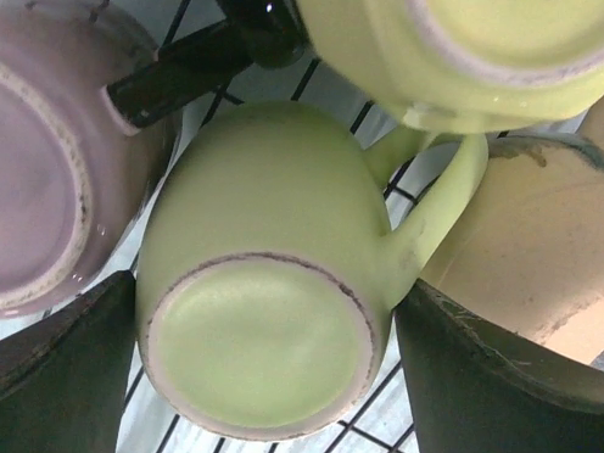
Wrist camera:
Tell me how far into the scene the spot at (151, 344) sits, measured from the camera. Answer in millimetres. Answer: ~114 mm
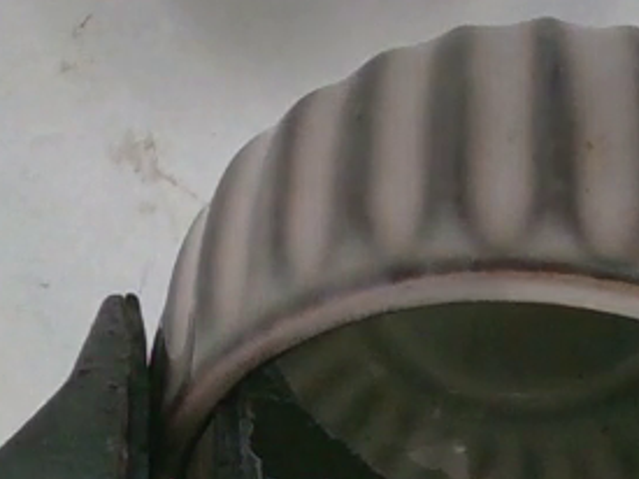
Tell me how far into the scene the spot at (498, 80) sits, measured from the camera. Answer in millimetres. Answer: ~105 mm
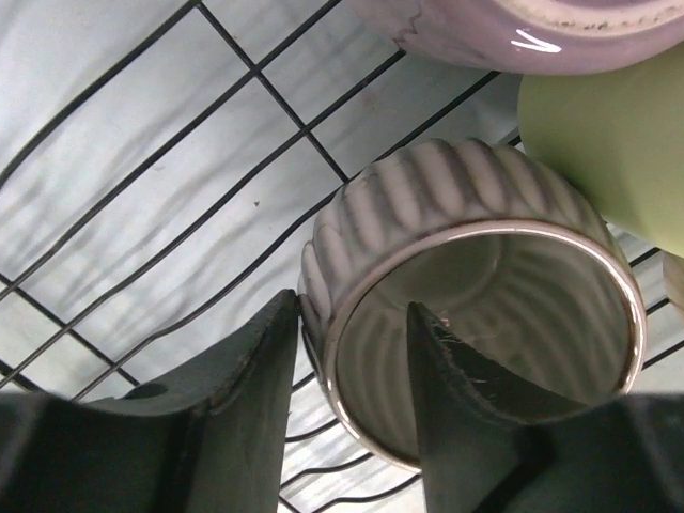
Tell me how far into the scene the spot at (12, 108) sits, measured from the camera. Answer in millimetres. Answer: ~184 mm
